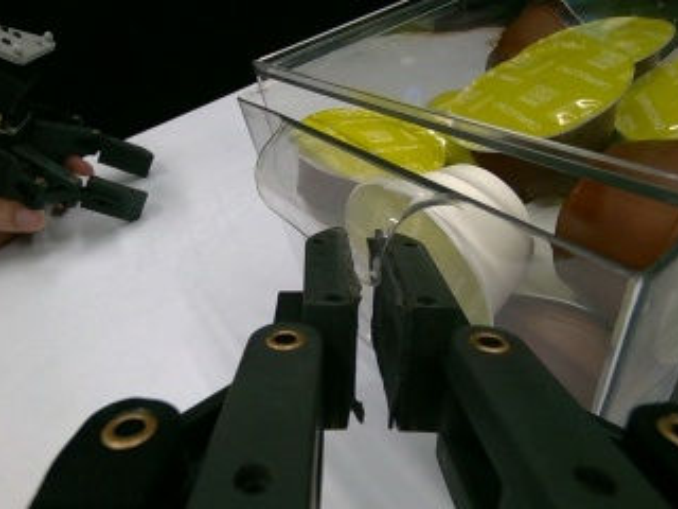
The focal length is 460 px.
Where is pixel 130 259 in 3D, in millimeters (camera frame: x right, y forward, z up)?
(-129, 280, -3)

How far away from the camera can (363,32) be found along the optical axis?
19.3 centimetres

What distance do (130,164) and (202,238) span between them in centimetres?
11.1

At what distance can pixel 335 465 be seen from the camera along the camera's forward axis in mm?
160

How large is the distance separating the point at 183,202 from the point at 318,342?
0.278 meters

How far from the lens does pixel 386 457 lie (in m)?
0.159

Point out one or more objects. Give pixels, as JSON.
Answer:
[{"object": "yellow-lidded capsules", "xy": [554, 81]}, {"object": "white capsule", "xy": [479, 227]}, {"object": "clear box", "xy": [467, 132]}]

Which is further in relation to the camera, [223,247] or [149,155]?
[149,155]

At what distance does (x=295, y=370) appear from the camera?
0.065 m

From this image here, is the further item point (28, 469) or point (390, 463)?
point (28, 469)

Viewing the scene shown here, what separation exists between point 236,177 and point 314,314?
278 mm

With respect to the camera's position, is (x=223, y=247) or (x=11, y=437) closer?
(x=11, y=437)

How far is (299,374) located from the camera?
64mm

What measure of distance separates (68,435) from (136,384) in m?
0.032

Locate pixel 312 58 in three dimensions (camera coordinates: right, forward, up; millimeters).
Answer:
(-11, 181, 77)

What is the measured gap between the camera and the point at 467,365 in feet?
0.222

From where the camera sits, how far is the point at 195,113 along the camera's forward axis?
0.464 meters

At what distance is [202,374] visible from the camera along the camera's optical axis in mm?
202
